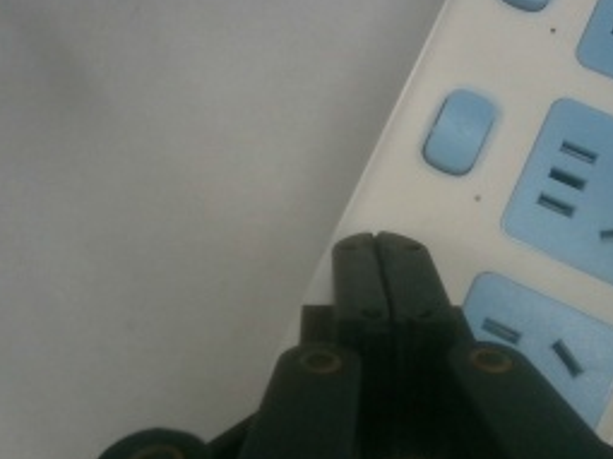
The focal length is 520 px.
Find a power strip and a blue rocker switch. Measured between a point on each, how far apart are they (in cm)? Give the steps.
Power strip: pixel (397, 210), depth ≈ 11.4 cm
Blue rocker switch: pixel (457, 133), depth ≈ 11.3 cm
Offset across the image ≈ 2.1 cm
Depth offset = 11.4 − 11.3 = 0.1 cm
Straight-line distance = √(offset across the image² + depth offset²) = √(2.1² + 0.1²) = 2.1 cm
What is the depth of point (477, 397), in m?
0.064
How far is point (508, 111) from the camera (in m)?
0.114
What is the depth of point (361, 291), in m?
0.081
